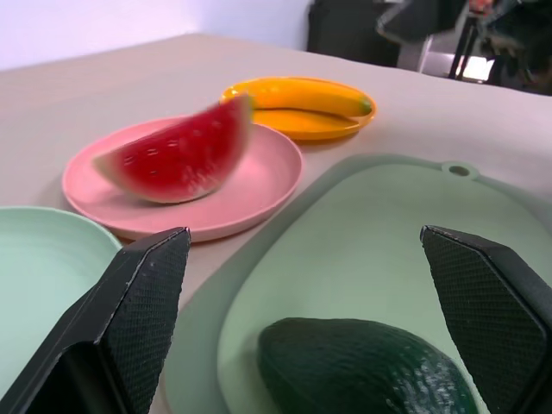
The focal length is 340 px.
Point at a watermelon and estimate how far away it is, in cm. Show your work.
Location: (181, 163)
Opposite edges: (170, 126), (200, 196)
Apparent size = √((200 - 170)² + (196 - 126)²) = 76 px
True size ≈ 6.0 cm
Depth = focal length · true size / apparent size = 340 · 6.0 / 76 = 26.8 cm
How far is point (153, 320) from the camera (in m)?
0.073
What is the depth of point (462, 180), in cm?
32.3
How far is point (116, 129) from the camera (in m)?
0.397
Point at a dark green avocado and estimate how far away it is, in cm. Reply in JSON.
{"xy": [340, 375], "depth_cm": 10.6}
